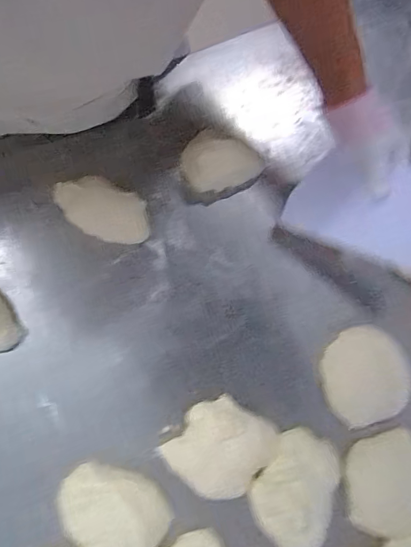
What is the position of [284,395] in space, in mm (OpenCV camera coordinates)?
(103, 160, 599)

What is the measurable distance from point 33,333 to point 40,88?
339mm

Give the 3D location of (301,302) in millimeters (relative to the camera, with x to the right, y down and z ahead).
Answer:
(137, 38, 629)

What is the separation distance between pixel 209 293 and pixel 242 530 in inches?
11.91

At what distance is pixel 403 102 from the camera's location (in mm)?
693

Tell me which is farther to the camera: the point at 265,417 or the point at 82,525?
the point at 265,417

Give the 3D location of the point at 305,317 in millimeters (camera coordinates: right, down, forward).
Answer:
(141, 59, 628)

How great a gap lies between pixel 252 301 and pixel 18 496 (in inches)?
15.42

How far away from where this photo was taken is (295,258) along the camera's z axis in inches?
24.72

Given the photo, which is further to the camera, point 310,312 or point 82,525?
point 310,312

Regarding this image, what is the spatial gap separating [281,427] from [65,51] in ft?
1.69

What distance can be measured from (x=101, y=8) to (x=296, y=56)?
1.513ft

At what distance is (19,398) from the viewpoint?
1.826 ft

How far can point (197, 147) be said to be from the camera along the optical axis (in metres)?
0.62

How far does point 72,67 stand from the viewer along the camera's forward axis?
34.9cm

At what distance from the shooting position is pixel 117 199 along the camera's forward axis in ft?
1.86

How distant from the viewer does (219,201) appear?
0.62 meters

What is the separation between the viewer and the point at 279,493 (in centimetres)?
56.1

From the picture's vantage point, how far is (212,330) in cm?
60.7

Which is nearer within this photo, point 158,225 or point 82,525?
point 82,525

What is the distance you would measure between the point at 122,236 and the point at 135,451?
10.99 inches
